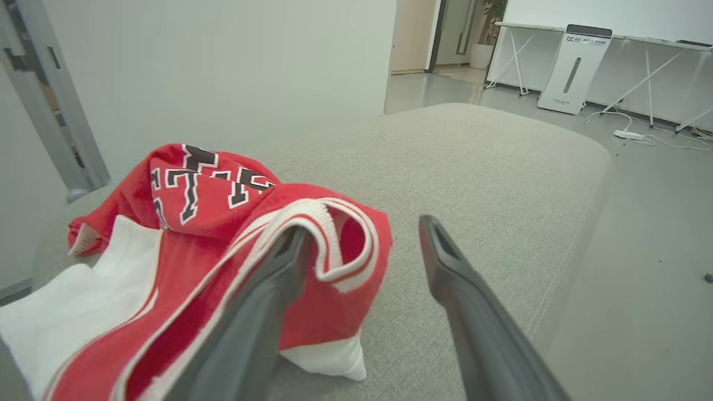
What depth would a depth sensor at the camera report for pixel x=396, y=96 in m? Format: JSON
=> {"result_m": 2.65}
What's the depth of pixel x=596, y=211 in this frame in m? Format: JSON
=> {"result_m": 0.40}
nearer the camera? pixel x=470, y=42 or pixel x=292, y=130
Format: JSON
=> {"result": "pixel x=292, y=130"}
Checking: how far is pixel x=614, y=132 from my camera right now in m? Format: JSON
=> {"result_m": 2.02}
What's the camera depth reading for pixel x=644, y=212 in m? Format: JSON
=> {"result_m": 1.13}
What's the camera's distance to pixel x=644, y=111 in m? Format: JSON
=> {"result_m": 2.40}
